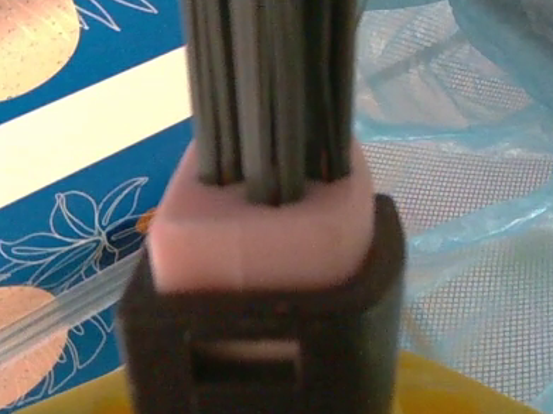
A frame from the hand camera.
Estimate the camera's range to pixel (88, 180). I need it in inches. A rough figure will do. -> 29
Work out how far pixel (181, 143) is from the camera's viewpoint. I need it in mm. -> 799
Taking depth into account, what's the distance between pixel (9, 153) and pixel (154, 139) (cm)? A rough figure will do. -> 19
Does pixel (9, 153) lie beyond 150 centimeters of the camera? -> Nope.
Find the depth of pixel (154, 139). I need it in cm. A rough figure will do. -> 76
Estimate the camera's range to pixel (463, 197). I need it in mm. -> 357
